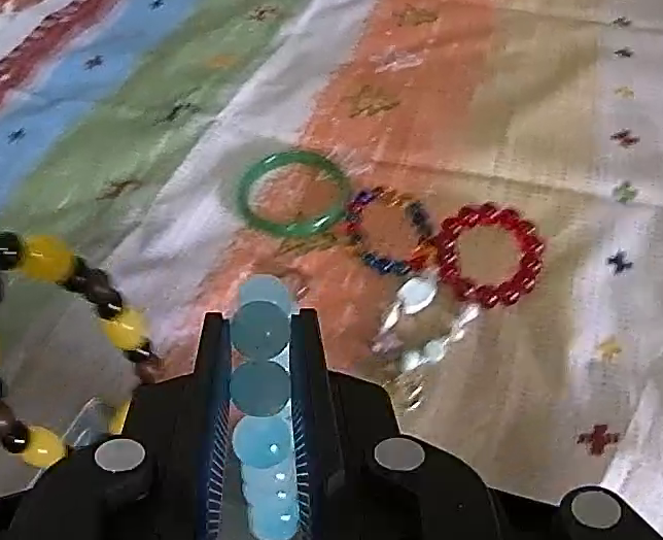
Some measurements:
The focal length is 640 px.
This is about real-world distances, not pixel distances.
The straight-line distance between the spot at pixel (18, 474) and the spot at pixel (483, 142) is 35.5 centimeters.
The straight-line distance between the spot at pixel (201, 528) and the spot at pixel (553, 49) is 50.5 centimeters.
The 3D distance between the spot at pixel (592, 345) and the spot at pixel (106, 341) comes to 26.6 centimeters.
The spot at pixel (553, 49) has a depth from the camera of 48.5 centimeters.
Of the spot at pixel (83, 524) and the spot at pixel (592, 345), nearest the camera position is the spot at pixel (83, 524).
Relative to the camera, the spot at pixel (18, 474) sits at a depth of 28.6 centimeters.
Relative to the camera, the spot at pixel (483, 142) is deeper than the spot at pixel (201, 528) by 34.9 centimeters.
